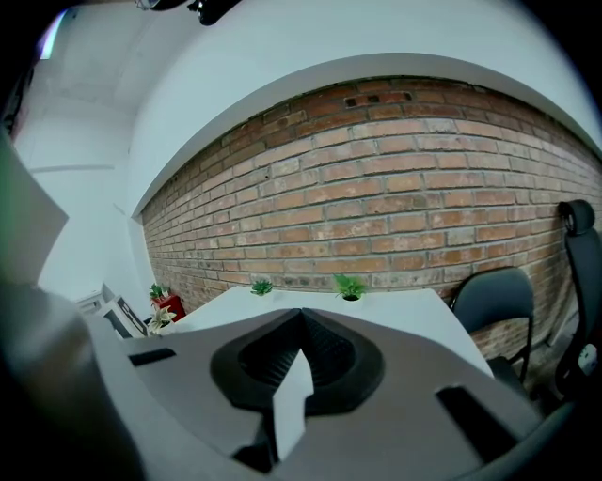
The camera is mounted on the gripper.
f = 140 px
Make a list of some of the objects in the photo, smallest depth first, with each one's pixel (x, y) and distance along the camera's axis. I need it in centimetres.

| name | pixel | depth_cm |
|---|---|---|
| green potted plant | [352, 289] | 33.9 |
| green potted plant | [261, 288] | 43.0 |

